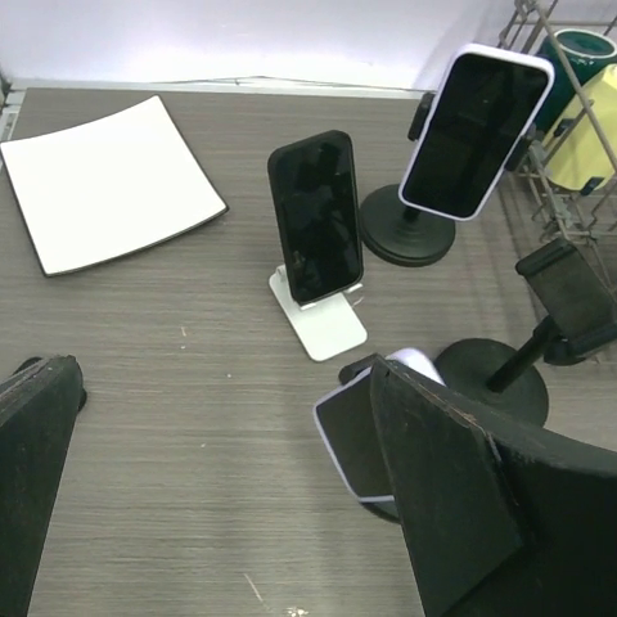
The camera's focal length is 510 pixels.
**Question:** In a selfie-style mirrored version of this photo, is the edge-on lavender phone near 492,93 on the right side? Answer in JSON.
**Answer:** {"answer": "no"}

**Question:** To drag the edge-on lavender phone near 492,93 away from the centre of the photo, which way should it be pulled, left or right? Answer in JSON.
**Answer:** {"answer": "right"}

